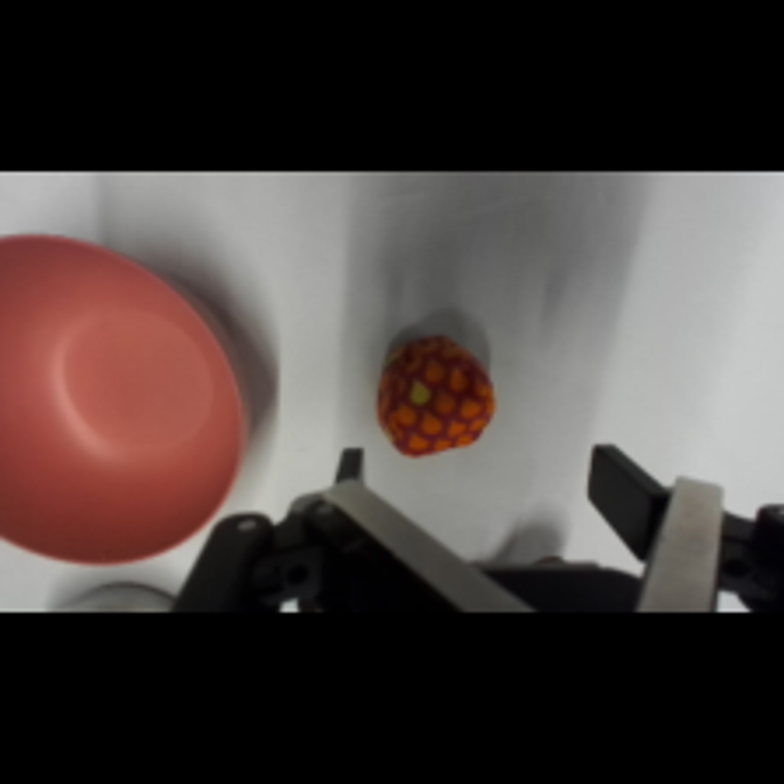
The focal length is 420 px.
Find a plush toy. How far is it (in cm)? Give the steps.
Location: (435, 397)
Endpoints: (421, 339), (446, 448)
Apparent span = √((446 - 421)² + (448 - 339)²) = 112 px
Real span ≈ 5.8 cm
Depth = focal length × real span / apparent span = 420 × 5.8 / 112 = 21.8 cm
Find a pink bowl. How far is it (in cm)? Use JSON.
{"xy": [124, 418], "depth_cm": 26.8}
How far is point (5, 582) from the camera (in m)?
0.306
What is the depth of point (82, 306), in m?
0.243
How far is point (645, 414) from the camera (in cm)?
27.0
